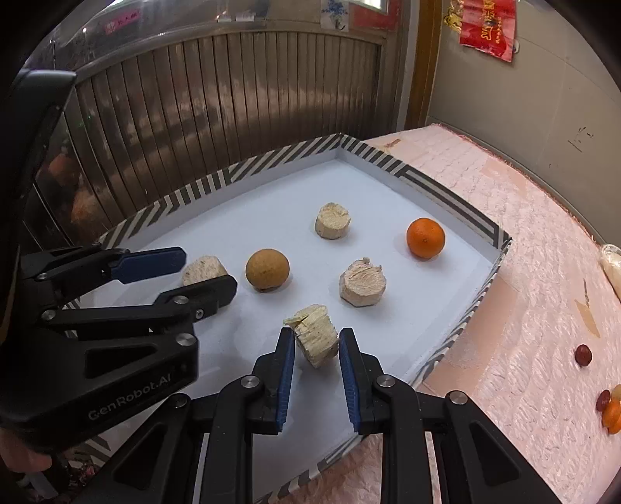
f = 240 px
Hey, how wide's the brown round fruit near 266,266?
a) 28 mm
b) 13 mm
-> a
